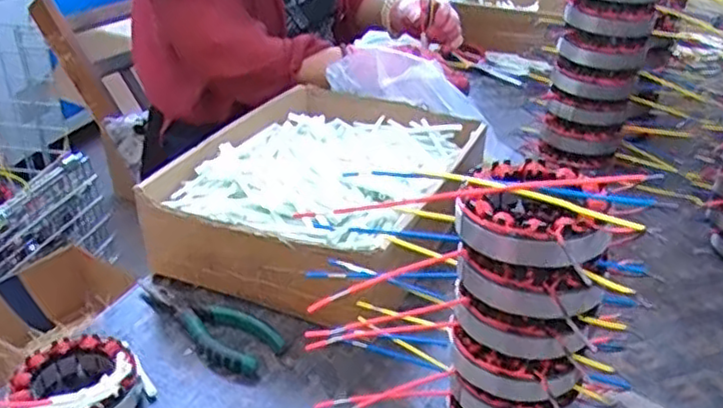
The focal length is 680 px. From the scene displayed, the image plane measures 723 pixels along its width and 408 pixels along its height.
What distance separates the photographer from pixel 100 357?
0.511 metres

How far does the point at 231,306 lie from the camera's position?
59.3cm

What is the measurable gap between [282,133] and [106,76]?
1.905ft

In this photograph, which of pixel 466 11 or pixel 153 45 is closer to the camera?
pixel 153 45

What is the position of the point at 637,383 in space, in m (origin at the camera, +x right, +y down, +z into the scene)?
(0.216, 0.140, 0.535)

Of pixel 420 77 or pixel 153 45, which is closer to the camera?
pixel 420 77

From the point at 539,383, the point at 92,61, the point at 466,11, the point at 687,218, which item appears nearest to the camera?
the point at 539,383

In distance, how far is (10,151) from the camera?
1.447m

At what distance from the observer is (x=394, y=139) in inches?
30.13

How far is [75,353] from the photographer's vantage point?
1.680 ft

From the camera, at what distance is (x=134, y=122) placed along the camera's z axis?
1137mm

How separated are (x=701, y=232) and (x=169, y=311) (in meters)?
0.547

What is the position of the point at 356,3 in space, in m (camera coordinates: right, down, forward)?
(-0.009, -0.343, 1.172)

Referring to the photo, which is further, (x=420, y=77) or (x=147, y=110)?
(x=147, y=110)

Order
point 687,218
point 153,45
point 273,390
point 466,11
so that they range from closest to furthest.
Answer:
point 273,390
point 687,218
point 153,45
point 466,11

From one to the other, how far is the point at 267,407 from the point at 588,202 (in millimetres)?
276

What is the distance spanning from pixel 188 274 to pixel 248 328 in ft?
0.295

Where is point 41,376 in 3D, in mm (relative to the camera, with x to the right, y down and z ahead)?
(-231, 125, 495)

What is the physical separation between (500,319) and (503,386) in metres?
0.045

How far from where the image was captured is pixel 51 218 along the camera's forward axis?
1259mm

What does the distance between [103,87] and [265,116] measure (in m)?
0.560

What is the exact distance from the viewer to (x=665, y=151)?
2.868 ft

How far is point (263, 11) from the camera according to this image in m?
0.971
